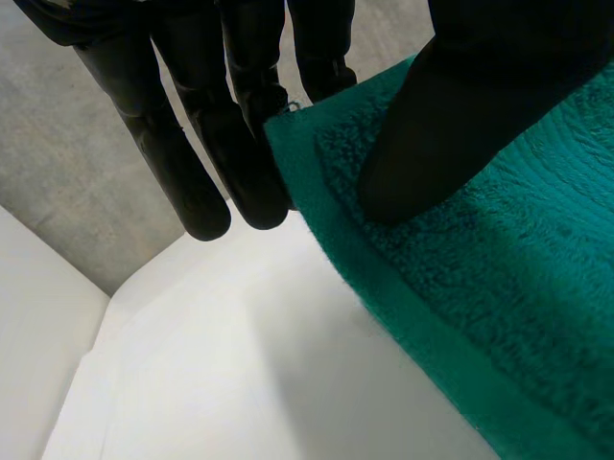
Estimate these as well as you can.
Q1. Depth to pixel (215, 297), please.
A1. Somewhere near 13.7 inches.

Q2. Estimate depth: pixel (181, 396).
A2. Maybe 10.3 inches.

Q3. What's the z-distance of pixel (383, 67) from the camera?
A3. It's roughly 22.8 inches from the lens.

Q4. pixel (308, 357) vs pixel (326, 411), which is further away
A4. Pixel (308, 357) is more distant.

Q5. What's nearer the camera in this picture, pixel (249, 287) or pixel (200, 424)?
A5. Pixel (200, 424) is closest.

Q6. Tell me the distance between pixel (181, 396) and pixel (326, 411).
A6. roughly 5.0 inches

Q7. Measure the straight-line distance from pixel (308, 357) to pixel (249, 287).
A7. Looks like 4.8 inches.

